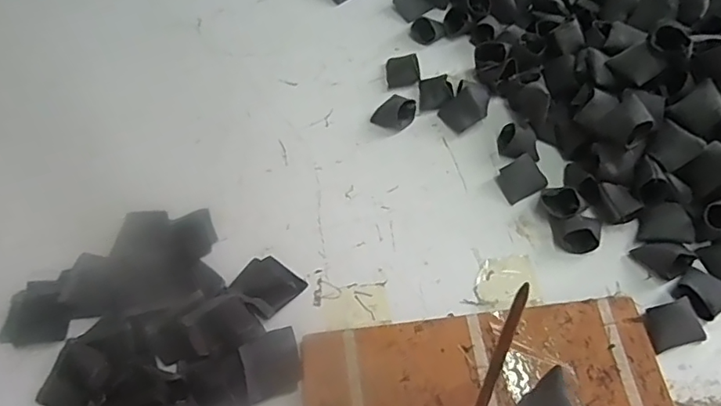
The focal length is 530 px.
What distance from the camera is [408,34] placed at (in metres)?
0.64

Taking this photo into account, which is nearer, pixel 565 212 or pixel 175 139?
pixel 565 212

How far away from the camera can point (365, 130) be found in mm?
566

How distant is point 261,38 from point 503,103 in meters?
0.29

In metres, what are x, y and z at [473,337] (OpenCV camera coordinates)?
(0.091, 0.108, 0.422)

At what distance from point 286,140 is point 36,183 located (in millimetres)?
254

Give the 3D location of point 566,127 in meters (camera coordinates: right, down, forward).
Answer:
(0.202, -0.074, 0.518)

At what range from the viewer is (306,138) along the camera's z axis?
22.24 inches

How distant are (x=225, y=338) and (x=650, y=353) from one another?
1.106 feet

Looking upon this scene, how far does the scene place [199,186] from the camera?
53.5cm

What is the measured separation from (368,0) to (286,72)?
0.496 ft

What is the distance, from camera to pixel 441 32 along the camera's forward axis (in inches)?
24.88

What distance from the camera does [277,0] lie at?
0.69 metres

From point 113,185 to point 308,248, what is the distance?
0.706ft

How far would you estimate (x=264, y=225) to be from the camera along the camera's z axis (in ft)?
1.67

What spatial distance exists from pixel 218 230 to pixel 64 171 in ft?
0.63

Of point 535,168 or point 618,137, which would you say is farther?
point 535,168

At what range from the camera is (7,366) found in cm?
43.8

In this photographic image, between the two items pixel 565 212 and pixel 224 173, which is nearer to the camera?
pixel 565 212

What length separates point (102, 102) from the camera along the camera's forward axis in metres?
0.62

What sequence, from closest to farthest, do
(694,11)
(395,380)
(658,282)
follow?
(395,380)
(658,282)
(694,11)

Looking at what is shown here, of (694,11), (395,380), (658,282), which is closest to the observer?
(395,380)

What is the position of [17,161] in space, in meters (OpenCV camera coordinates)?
(-0.353, -0.042, 0.573)
